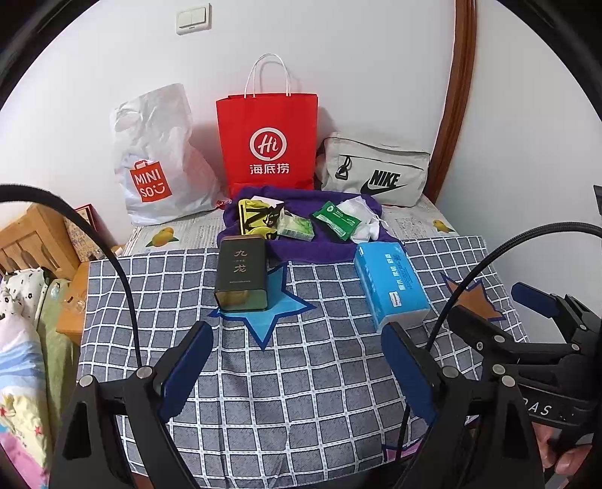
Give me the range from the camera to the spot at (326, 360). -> around 313mm
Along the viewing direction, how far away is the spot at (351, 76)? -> around 477mm
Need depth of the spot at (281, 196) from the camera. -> around 573mm
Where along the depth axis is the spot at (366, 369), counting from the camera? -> around 304mm
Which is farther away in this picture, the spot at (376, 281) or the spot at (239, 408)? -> the spot at (376, 281)
